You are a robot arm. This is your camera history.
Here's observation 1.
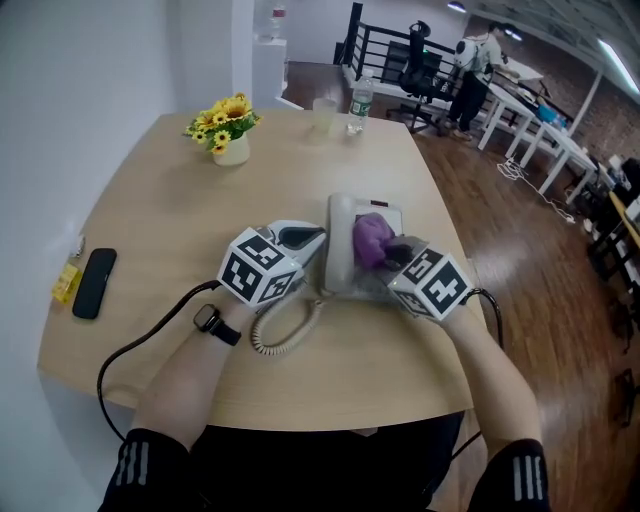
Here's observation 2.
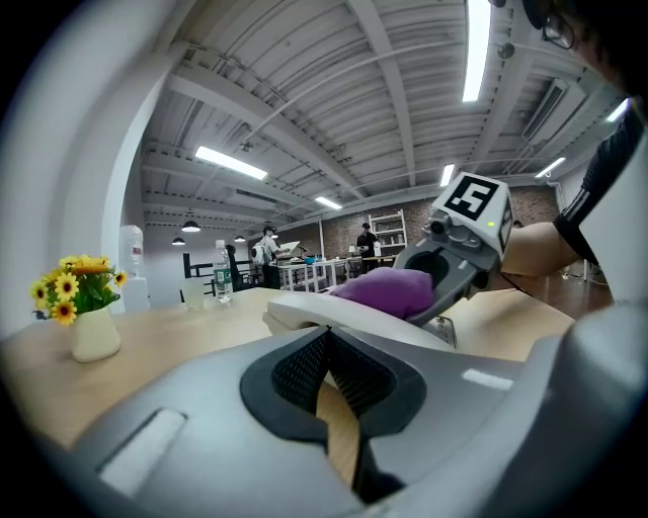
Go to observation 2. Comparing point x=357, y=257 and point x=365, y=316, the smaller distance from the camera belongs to point x=365, y=316.
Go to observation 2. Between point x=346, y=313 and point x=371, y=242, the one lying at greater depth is point x=371, y=242.
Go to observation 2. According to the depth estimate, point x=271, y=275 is 262 centimeters from the camera.
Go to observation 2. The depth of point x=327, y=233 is 523 centimeters.
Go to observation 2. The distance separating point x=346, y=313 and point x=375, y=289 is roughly 4 centimeters.
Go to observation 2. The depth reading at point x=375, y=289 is 13 centimeters.
